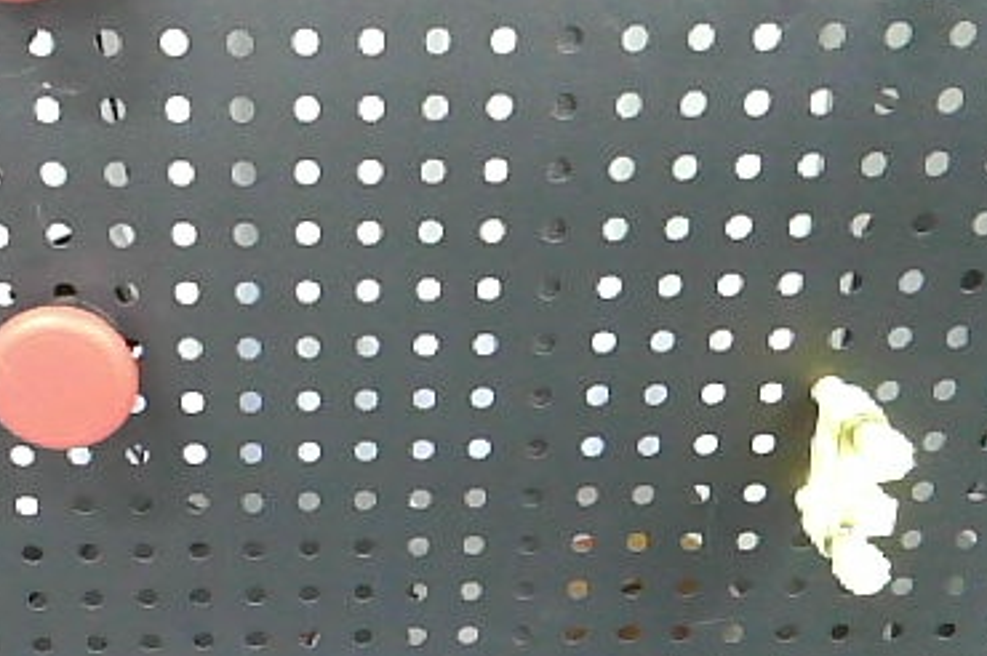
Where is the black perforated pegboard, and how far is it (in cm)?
(444, 460), 36.7 cm
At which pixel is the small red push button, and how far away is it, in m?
(57, 377), 0.326 m
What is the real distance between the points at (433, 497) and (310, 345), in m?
0.058
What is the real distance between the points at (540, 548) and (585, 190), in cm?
10.5
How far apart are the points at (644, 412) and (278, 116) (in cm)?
12.8
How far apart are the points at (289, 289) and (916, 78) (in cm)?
16.4
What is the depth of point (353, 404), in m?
0.357
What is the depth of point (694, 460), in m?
0.368
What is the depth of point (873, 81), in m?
0.323
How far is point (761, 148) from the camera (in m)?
0.330
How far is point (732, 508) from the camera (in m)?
0.376
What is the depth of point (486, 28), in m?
0.314
